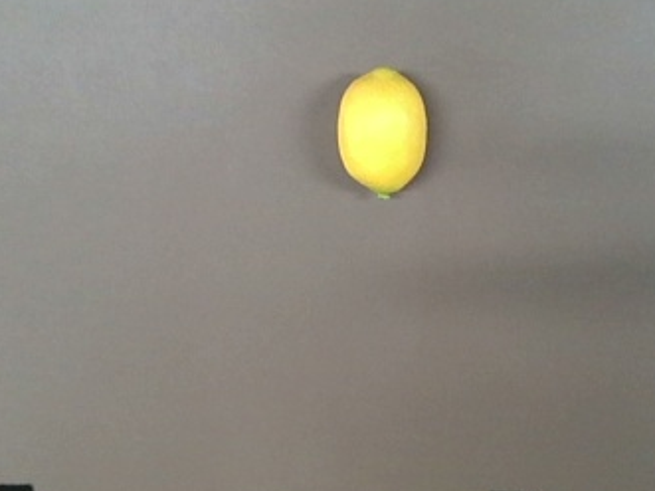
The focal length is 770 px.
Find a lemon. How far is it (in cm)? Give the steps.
Position in the image: (382, 131)
Edge pixels: (382, 68), (382, 196)
Span in the image = 196 − 68 = 128 px
Physical span ≈ 9.0 cm
Depth = focal length × physical span ÷ span in the image = 770 × 9.0 ÷ 128 = 54.1 cm
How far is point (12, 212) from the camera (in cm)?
60.2
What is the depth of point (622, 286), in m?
0.60
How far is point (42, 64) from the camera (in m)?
0.58
